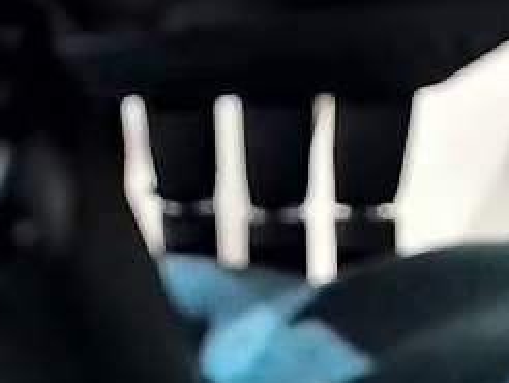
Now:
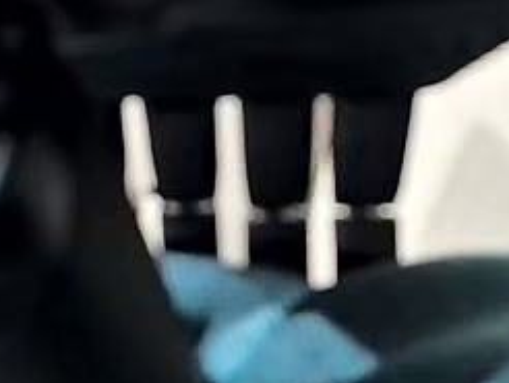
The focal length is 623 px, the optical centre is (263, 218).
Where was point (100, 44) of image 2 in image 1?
on the gripper
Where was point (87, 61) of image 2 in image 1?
on the gripper
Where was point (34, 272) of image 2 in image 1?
on the gripper
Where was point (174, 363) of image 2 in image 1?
on the gripper
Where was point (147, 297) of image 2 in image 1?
on the gripper
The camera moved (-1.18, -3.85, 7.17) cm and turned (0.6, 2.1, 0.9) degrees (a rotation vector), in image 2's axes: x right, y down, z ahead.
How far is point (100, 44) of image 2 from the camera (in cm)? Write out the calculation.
Same point in image 1: it moves with the camera, so can't triangulate
Estimated depth ≈ 6.3 cm
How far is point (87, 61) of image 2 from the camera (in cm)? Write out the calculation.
Same point in image 1: it moves with the camera, so can't triangulate
Estimated depth ≈ 6.9 cm
